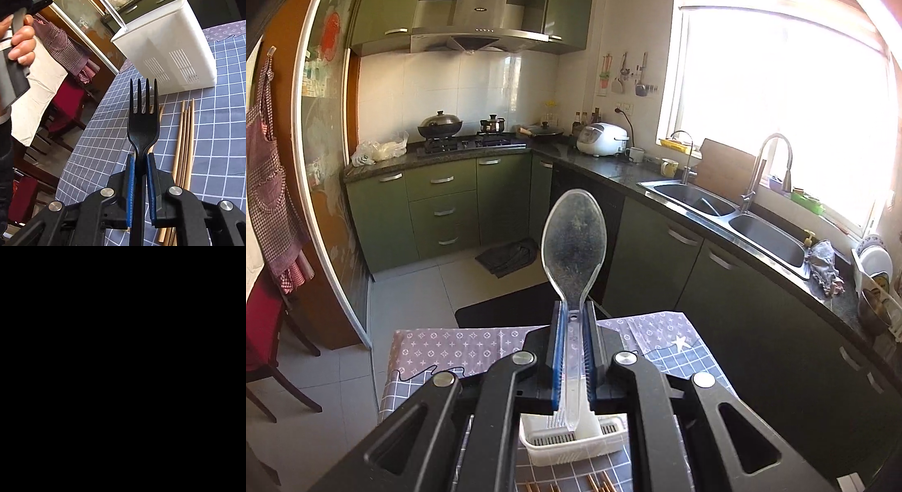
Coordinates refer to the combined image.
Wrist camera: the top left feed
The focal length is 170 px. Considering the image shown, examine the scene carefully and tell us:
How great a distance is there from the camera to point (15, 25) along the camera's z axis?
5.56 inches

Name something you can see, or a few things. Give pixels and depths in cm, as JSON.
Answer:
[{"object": "white caddy", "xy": [166, 47], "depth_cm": 23.3}, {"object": "black fork", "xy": [142, 131], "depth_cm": 13.0}]

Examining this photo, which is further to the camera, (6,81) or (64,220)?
(6,81)

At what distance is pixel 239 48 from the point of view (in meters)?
0.262

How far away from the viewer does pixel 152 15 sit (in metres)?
0.238

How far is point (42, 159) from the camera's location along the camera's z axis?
248.0cm

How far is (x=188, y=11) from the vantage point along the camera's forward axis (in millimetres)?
177

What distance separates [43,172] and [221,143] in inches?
63.52

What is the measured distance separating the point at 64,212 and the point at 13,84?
153 millimetres

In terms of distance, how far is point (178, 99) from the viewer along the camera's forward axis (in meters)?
0.306

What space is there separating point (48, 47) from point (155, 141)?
1409 millimetres

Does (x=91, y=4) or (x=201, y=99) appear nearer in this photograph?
(x=201, y=99)

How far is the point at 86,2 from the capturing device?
1.442 m

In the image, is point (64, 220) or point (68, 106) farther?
point (68, 106)

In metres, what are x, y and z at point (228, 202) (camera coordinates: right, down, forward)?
(0.050, 0.039, 0.061)

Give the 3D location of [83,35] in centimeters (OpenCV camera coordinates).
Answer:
(-32.8, -68.5, 115.7)

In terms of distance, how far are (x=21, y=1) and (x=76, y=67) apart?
125.9cm

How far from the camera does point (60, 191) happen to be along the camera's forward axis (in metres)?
0.391
